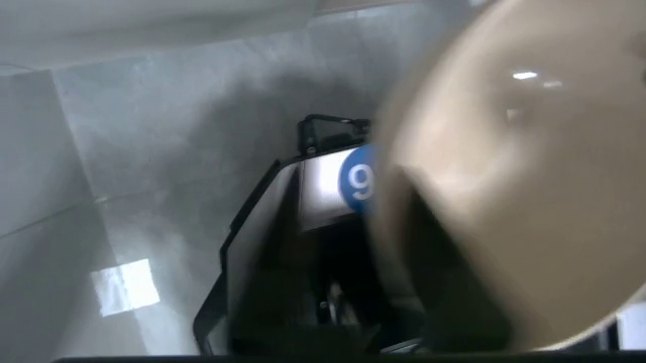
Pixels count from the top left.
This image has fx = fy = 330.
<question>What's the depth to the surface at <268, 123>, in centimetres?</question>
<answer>61.9 cm</answer>
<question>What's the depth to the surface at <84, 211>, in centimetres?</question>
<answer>56.8 cm</answer>
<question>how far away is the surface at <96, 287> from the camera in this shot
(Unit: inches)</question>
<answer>22.5 in</answer>
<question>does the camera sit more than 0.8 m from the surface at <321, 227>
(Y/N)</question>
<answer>N</answer>
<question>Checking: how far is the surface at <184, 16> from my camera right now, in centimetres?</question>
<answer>33.1 cm</answer>
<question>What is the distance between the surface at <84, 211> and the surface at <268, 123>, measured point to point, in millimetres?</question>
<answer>357 mm</answer>
